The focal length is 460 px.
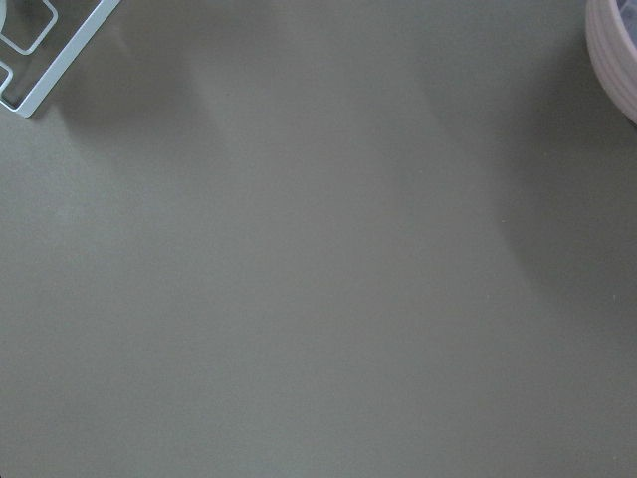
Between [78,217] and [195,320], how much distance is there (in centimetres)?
12.8

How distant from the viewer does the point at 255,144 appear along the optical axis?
14.17 inches

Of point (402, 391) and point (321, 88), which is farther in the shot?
point (321, 88)

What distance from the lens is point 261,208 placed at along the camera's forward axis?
35.5 cm

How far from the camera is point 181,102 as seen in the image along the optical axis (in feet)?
1.213

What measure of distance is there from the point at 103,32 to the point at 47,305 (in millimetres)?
227

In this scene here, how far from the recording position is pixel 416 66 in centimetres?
35.2

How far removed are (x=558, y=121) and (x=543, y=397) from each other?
197 millimetres

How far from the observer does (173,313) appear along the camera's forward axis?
1.163ft

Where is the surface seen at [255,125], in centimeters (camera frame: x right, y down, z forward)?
(-5.0, -9.0, 36.1)

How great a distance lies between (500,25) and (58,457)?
471 millimetres

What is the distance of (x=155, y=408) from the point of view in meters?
0.349

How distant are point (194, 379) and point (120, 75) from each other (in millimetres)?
251

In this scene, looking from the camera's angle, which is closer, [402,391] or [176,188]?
[402,391]

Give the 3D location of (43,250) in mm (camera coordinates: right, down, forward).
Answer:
(-221, 7, 371)

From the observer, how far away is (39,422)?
14.08 inches

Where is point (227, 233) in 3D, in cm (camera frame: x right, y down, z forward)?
(-7.0, -0.6, 35.6)

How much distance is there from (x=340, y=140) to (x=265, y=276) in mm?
118

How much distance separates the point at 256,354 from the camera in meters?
0.345

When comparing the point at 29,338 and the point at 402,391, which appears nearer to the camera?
the point at 402,391

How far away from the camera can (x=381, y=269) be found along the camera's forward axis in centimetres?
34.1
